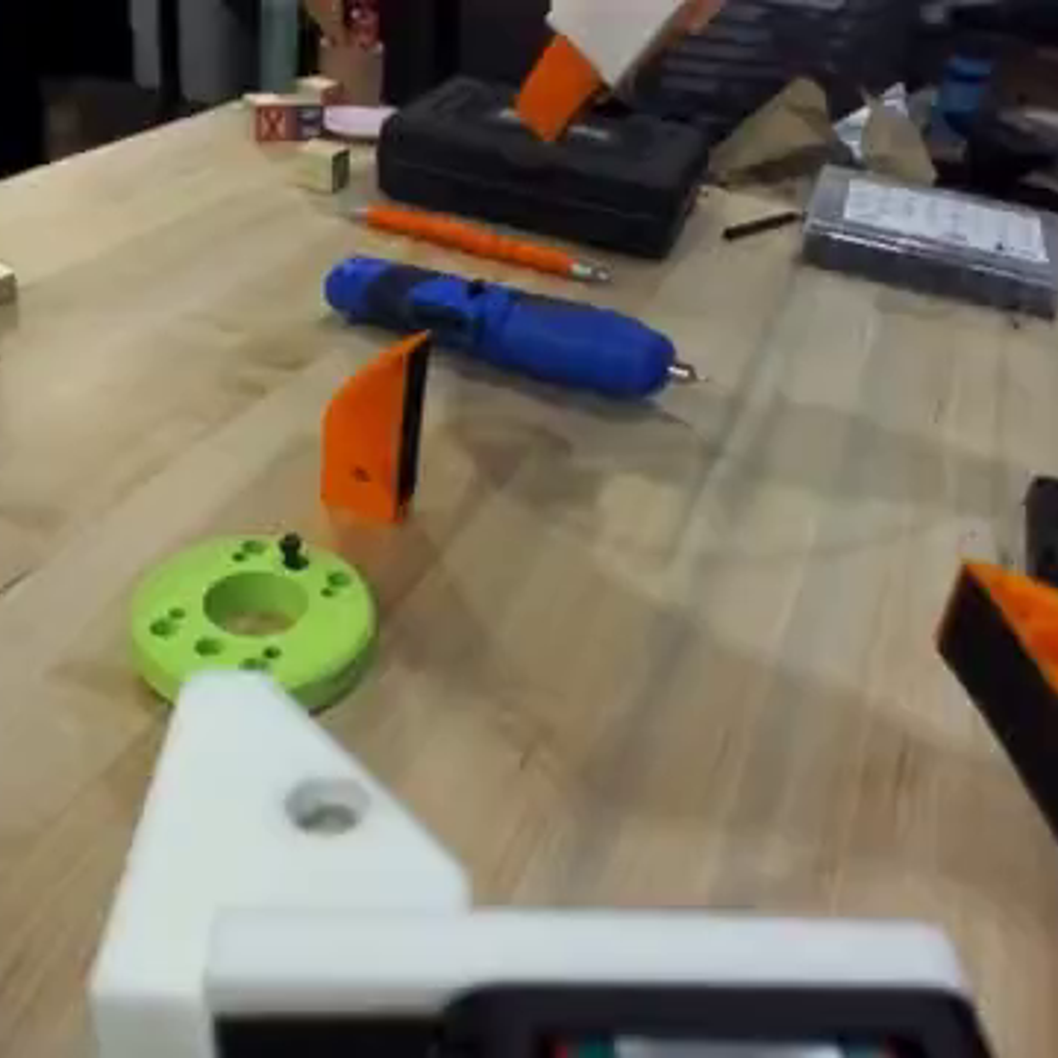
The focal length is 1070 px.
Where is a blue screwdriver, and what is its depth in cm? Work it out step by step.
Pixel: (568, 342)
Edge pixels: (326, 283), (696, 375)
Size in pixels = sqrt((696 - 326)^2 + (375 - 283)^2) = 381 px
Physical size ≈ 22.1 cm
Distance from the camera = focal length * physical size / size in pixels = 1070 * 22.1 / 381 = 62.1 cm
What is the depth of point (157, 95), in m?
2.466
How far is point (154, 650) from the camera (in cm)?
37.4
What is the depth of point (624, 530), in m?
0.499
